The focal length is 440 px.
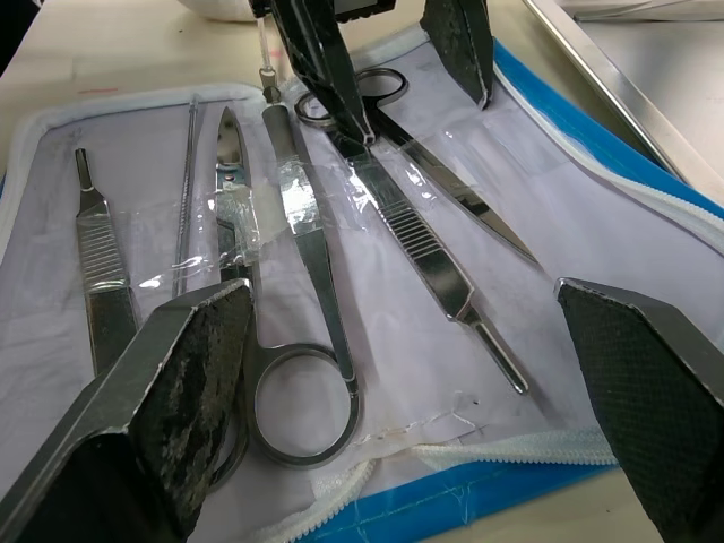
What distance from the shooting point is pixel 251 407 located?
0.313 feet

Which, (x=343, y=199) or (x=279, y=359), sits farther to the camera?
(x=343, y=199)

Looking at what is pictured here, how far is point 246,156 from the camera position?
0.490ft

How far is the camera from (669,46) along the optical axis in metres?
0.189

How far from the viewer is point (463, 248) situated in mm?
120

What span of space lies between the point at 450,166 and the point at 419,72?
5.8 cm

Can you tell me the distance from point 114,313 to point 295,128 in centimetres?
8.7

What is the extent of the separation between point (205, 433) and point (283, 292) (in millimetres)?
47

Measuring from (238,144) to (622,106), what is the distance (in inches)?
5.16

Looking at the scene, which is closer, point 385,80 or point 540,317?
point 540,317

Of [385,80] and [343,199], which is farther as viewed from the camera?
[385,80]

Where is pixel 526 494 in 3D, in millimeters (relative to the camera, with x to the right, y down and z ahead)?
(31, 43, 83)

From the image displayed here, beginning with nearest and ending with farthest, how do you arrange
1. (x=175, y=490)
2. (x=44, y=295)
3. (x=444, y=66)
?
(x=175, y=490)
(x=44, y=295)
(x=444, y=66)

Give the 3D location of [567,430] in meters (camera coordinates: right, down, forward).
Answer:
(0.041, 0.033, 0.088)

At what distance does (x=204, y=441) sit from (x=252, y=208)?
0.076 metres

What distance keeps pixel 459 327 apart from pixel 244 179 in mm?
82

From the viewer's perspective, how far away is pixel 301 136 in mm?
155

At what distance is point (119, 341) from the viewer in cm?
10.3

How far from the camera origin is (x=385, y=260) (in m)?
0.118

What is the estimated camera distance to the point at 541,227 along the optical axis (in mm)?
120

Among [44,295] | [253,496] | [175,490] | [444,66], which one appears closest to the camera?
[175,490]

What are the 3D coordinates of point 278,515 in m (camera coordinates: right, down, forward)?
(-0.016, 0.048, 0.084)

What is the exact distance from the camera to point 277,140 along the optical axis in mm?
153
